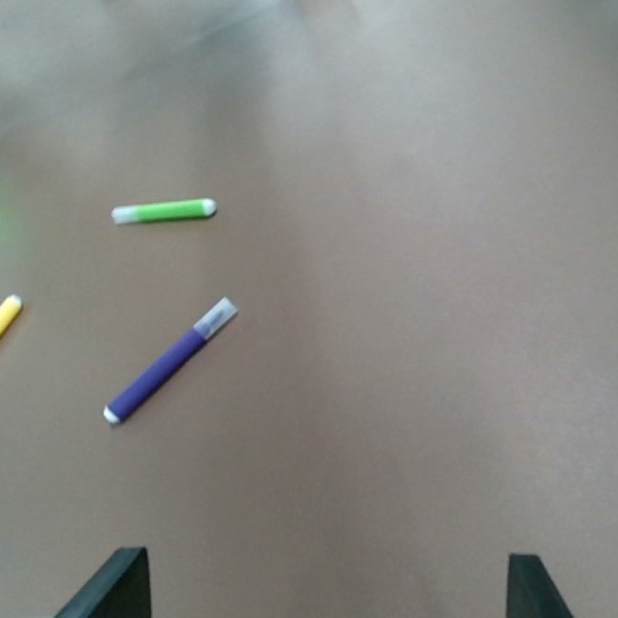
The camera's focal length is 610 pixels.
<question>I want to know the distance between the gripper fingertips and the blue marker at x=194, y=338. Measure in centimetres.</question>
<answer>35.8</answer>
